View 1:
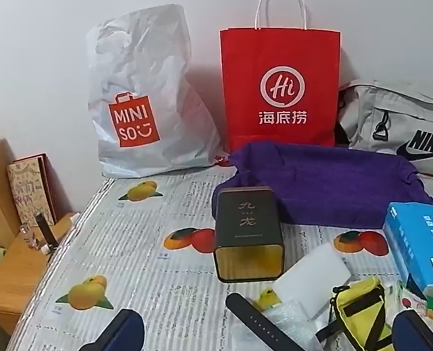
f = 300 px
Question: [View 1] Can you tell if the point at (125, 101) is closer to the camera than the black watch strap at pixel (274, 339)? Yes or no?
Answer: No.

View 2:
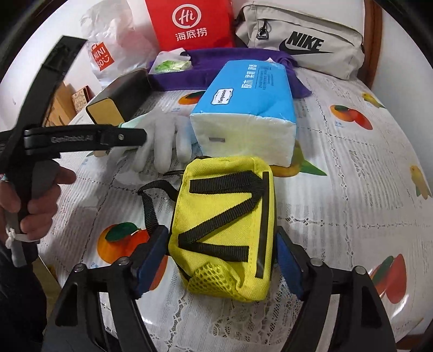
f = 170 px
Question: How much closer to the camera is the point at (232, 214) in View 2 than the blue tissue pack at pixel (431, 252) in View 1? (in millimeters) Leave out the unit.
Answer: 163

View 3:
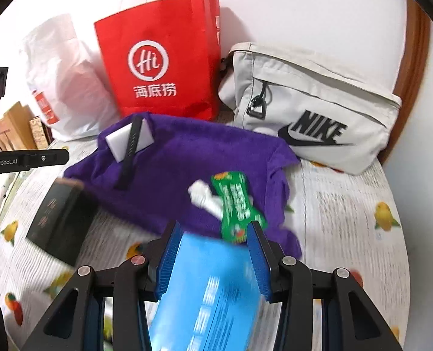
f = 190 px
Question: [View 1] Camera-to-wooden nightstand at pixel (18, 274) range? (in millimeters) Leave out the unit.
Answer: 645

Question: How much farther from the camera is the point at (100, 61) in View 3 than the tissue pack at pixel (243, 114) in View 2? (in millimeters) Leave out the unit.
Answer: 254

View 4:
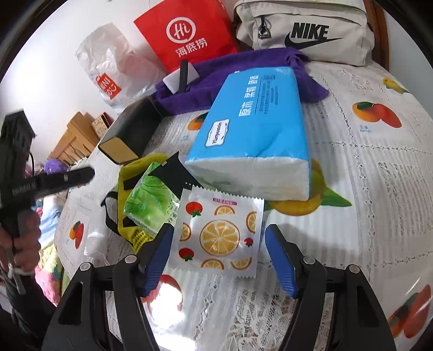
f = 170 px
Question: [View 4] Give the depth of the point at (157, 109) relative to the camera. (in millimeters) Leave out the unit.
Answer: 295

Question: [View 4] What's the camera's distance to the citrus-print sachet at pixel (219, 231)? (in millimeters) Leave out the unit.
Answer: 119

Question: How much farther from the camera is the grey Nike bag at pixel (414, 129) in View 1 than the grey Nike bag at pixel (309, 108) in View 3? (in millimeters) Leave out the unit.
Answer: 251

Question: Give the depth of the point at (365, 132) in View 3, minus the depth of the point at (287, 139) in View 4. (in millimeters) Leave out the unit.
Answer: 143

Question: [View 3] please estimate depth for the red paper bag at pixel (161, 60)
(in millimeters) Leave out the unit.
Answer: 279

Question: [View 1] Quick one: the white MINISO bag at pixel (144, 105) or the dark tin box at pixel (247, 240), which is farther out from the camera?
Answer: white MINISO bag

